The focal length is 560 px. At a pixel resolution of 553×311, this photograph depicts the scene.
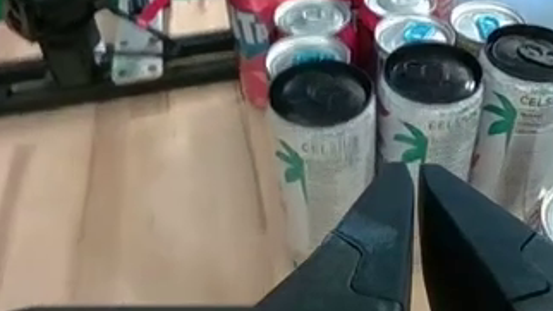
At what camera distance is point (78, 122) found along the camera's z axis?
59.8 centimetres

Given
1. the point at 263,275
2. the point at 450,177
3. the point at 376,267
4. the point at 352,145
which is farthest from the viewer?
the point at 263,275

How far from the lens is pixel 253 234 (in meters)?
0.477

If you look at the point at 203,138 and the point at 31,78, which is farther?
the point at 31,78

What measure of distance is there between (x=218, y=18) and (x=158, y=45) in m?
0.108

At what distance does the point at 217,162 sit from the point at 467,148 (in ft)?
0.945

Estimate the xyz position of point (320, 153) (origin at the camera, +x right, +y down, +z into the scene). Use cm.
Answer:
(2.2, -0.1, 27.1)

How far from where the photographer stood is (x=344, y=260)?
69 mm

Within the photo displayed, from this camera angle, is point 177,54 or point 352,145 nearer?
point 352,145

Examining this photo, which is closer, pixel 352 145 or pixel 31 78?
pixel 352 145

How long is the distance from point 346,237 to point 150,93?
56.5 cm

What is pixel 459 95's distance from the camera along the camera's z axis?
27.6 centimetres

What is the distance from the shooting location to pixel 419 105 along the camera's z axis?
0.899 feet

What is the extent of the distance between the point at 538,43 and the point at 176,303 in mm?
315

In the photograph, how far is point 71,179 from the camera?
54.4 centimetres

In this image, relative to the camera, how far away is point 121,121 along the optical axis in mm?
593

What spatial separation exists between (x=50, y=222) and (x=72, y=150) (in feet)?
0.278

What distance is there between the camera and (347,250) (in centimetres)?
7.1

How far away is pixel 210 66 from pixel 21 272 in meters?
0.259

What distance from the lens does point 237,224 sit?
0.486 m

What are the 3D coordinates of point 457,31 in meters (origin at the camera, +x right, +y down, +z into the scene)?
(0.117, -0.080, 0.344)

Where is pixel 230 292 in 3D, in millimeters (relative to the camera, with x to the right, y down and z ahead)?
(-31, 102, 443)

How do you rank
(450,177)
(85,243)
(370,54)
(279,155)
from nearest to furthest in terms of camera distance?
1. (450,177)
2. (279,155)
3. (370,54)
4. (85,243)
